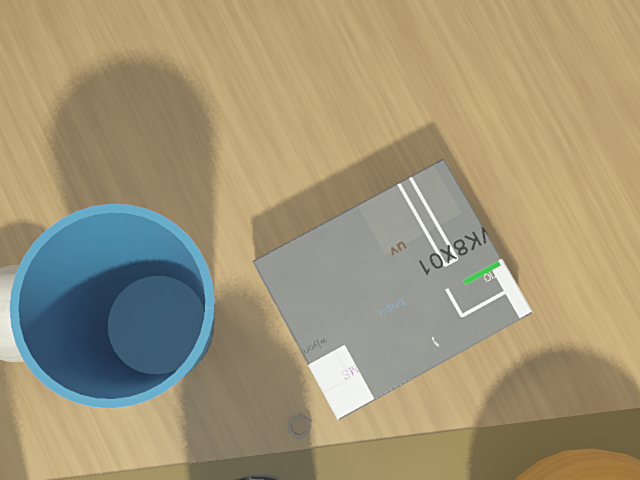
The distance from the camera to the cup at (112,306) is 430 mm.
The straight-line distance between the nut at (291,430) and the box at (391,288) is 74 mm.
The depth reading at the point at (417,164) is 443 mm.
